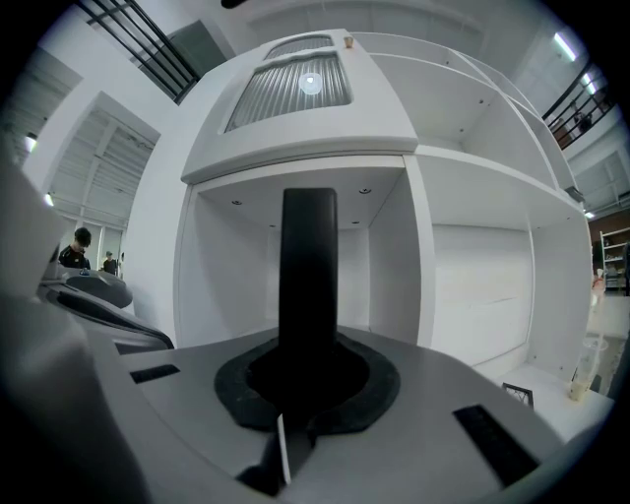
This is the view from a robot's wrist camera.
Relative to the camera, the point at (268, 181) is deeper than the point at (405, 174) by 32 millimeters.
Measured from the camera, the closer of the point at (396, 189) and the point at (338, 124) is the point at (338, 124).
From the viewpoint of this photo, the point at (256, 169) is 152 millimeters away.
